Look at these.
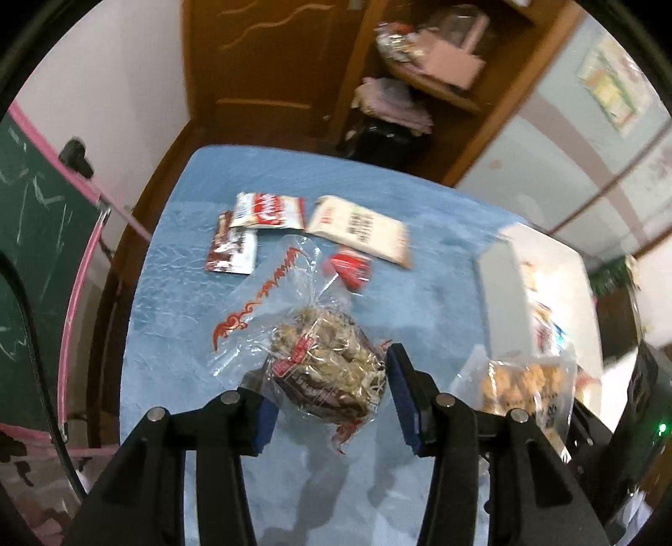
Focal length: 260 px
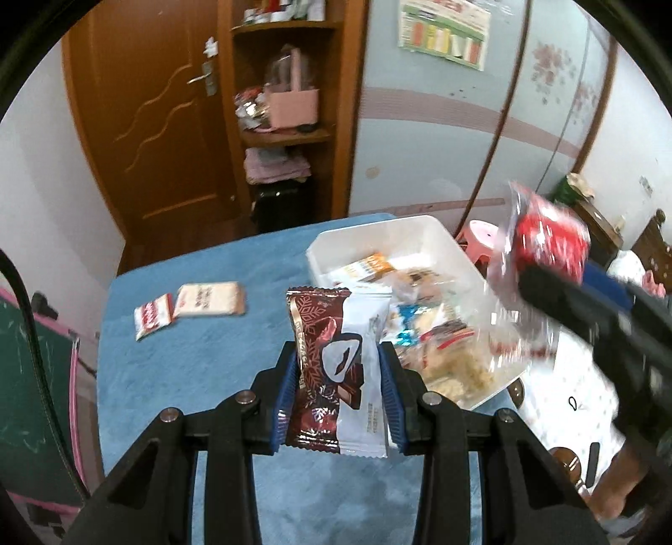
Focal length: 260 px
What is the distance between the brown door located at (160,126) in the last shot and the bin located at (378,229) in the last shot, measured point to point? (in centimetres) About 129.9cm
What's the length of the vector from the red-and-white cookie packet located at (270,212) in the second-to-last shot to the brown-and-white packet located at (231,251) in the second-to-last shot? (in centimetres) About 6.0cm
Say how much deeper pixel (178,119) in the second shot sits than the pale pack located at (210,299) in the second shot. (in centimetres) About 54.2cm
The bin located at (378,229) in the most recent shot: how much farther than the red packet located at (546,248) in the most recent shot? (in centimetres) About 34.7cm
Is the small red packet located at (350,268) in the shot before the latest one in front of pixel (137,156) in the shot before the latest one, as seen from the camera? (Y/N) Y
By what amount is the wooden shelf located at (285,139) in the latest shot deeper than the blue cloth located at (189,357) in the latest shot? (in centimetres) About 41.6cm
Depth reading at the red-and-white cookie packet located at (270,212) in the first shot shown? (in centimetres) About 26.5cm
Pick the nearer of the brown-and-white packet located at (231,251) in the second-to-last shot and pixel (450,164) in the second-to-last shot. The brown-and-white packet located at (231,251) in the second-to-last shot
